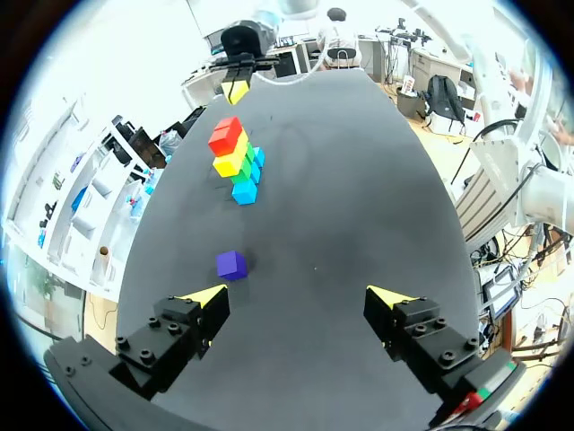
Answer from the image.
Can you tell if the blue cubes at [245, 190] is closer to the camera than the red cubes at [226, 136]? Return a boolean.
false
